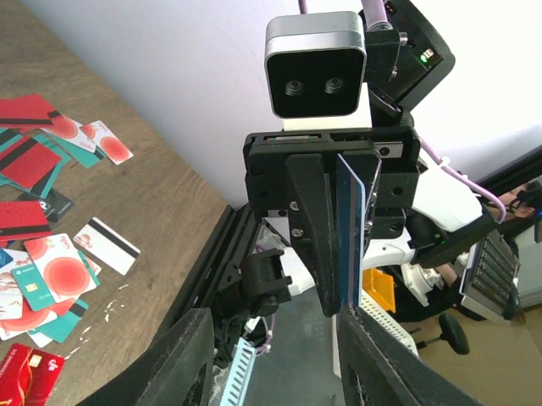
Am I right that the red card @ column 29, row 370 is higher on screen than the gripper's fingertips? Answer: No.
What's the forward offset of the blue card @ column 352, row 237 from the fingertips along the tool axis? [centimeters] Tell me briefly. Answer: 5.2 cm forward.
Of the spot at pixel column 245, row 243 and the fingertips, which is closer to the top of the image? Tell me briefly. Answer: The spot at pixel column 245, row 243 is nearer the top of the image than the fingertips.
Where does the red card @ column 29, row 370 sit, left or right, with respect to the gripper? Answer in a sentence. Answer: For the red card @ column 29, row 370, it's left.
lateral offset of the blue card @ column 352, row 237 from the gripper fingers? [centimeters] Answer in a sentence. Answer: I'd say 3.3 cm right.
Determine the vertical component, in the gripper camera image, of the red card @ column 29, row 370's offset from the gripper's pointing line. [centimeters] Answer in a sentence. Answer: Go 22.3 cm down.
